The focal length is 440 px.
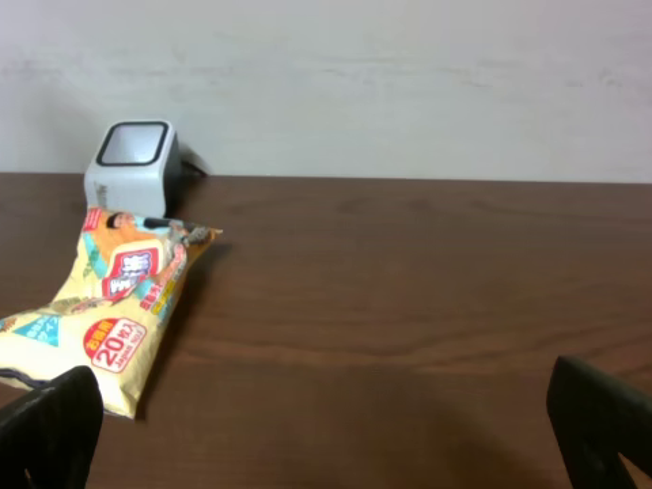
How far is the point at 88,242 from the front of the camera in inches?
15.06

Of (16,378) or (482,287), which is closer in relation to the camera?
(16,378)

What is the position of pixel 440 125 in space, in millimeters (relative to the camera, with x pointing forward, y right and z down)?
(571, 148, -153)

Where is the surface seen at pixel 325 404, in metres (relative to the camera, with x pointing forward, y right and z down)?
(0.292, -0.001, 0.106)

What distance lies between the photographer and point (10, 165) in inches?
24.74

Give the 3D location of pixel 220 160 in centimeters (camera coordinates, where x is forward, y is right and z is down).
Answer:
(61.0, -14.7, -11.6)

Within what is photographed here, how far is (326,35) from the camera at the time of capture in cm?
52.3

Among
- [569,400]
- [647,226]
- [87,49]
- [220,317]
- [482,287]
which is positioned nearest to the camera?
[569,400]

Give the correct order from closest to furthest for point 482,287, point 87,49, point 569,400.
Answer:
point 569,400, point 482,287, point 87,49

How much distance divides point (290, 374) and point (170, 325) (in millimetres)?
113

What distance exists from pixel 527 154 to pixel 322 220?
0.972ft

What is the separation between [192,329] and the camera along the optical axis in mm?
352

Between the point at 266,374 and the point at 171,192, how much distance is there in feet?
0.956

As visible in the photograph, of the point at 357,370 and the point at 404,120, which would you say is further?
the point at 404,120

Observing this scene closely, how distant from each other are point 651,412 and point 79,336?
0.977 feet

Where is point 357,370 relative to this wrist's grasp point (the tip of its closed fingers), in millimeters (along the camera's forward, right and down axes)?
(222, 25, 56)

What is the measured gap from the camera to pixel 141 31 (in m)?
0.528

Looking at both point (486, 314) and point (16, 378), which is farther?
point (486, 314)

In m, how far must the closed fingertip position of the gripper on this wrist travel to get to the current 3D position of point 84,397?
0.047

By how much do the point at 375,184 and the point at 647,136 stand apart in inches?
13.73

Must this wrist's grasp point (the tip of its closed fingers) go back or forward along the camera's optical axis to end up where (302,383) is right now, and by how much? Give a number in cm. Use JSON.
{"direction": "forward", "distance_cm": 21.1}

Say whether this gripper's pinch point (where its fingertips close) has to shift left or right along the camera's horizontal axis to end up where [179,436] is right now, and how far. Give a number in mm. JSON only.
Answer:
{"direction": "left", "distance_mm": 88}

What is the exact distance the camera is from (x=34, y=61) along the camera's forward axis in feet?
1.811

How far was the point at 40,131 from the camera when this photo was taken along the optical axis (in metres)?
0.599

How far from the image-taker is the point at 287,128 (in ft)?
1.910

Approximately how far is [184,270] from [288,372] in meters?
0.121

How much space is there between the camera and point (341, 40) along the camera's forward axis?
525mm
